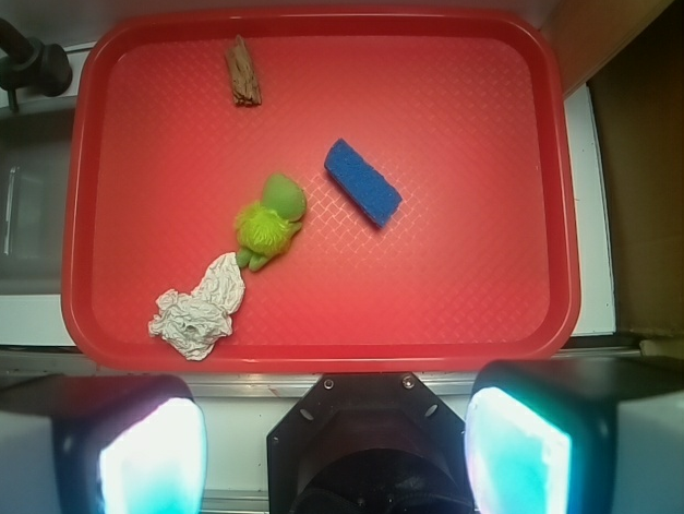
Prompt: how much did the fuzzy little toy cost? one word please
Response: unknown

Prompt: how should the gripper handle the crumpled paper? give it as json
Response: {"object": "crumpled paper", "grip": "gentle", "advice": "close slowly around the bunched part so it doesn't tear"}

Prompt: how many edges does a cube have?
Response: a cube has 12 edges.

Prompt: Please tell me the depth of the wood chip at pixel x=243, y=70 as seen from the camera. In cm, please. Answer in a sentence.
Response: The camera is 30 cm from the wood chip at pixel x=243, y=70.

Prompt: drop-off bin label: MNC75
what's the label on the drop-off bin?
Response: the drop-off bin is labelled MNC75.

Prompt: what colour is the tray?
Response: bright red

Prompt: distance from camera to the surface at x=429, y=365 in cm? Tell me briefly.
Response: Estimated at 27 cm.

